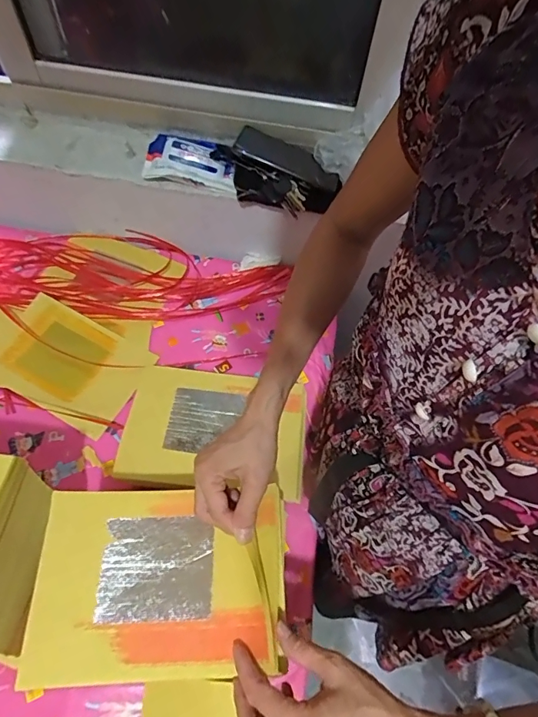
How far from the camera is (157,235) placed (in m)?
0.782

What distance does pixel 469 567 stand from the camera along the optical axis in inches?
14.69

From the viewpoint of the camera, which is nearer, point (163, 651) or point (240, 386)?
point (163, 651)

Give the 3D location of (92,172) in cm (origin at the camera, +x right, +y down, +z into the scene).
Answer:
(-28.7, -30.2, 69.9)

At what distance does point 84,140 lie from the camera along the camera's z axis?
28.47 inches

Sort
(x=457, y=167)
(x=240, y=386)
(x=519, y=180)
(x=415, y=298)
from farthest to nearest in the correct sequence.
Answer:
(x=240, y=386) > (x=415, y=298) > (x=457, y=167) > (x=519, y=180)

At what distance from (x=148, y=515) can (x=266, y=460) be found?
148 mm

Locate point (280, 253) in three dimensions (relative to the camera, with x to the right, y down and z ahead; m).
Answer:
(0.019, -0.183, 0.755)

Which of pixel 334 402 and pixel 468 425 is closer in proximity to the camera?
pixel 468 425

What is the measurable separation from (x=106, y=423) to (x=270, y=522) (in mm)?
322

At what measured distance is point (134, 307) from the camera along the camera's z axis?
72.3cm

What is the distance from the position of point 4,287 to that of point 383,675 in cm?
125.8

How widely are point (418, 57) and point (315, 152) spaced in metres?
0.400

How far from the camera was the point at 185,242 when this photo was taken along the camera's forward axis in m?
0.797

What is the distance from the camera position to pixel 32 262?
30.26 inches

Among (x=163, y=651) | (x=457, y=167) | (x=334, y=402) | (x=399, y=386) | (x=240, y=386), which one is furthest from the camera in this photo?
(x=240, y=386)

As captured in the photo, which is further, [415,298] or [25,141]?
[25,141]

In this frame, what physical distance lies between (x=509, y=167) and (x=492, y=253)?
4.1cm

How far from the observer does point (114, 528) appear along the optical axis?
1.422 ft

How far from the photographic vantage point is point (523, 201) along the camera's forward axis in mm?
202

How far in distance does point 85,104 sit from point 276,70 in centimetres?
75.7

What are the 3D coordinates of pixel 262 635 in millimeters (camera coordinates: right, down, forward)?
(-6, 241, 372)

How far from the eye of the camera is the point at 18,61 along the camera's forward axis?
651 millimetres
